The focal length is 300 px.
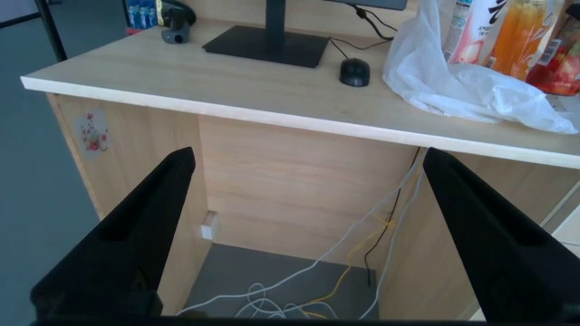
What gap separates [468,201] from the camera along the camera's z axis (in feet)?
0.333

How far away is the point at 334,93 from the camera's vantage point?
0.474 metres

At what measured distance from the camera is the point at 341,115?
16.30 inches

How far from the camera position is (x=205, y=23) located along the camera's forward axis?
28.88 inches

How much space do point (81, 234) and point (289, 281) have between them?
971mm

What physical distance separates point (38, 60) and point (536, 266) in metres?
3.349

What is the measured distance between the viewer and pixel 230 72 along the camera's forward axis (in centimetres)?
50.4

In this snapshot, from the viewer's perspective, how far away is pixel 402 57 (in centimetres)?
50.8

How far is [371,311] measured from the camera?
1.201 metres

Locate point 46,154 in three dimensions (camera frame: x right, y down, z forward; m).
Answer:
(-1.417, -0.102, 1.716)

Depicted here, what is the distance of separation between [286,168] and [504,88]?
752mm

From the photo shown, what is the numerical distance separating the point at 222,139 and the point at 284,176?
9.96 inches

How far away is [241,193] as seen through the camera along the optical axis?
116.4 centimetres

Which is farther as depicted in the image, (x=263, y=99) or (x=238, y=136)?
(x=238, y=136)

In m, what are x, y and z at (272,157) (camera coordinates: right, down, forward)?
(-0.068, -0.049, 1.042)

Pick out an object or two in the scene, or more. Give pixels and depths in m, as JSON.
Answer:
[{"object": "black handheld barcode scanner", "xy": [177, 22], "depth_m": 0.623}, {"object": "black computer mouse", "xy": [354, 73], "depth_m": 0.507}, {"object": "pale wooden counter", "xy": [227, 86], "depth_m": 0.457}, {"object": "translucent white plastic shopping bag", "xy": [453, 81], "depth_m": 0.431}]

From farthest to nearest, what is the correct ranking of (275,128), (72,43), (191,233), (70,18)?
(70,18) > (72,43) > (191,233) > (275,128)

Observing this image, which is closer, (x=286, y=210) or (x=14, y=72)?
(x=286, y=210)
